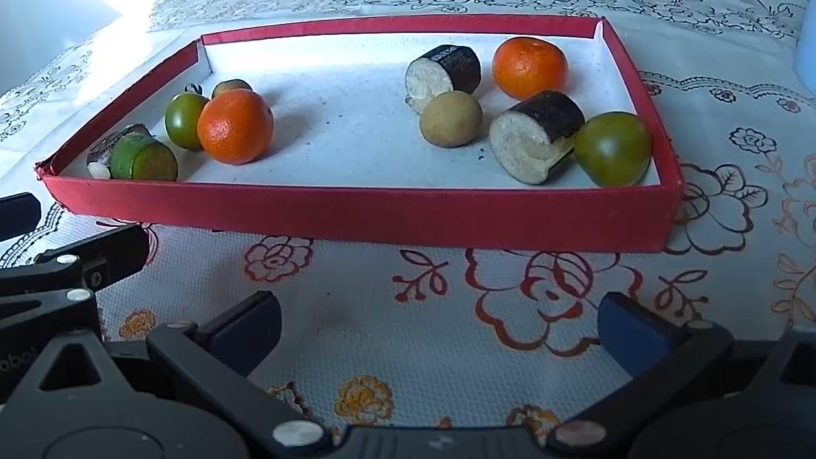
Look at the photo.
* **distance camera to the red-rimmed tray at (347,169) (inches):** 9.4
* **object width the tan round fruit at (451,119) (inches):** 1.2
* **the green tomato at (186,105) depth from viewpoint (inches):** 9.9
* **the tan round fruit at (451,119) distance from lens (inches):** 9.1
